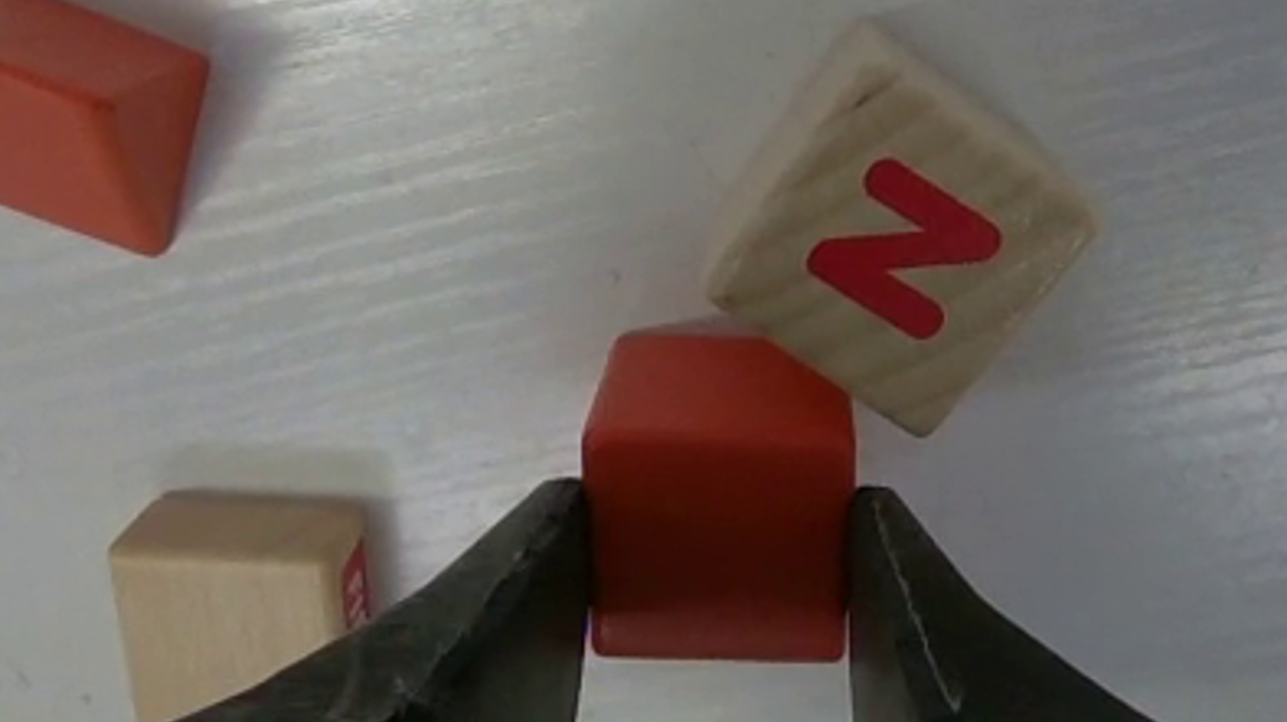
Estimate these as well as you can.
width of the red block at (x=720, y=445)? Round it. 3 centimeters.
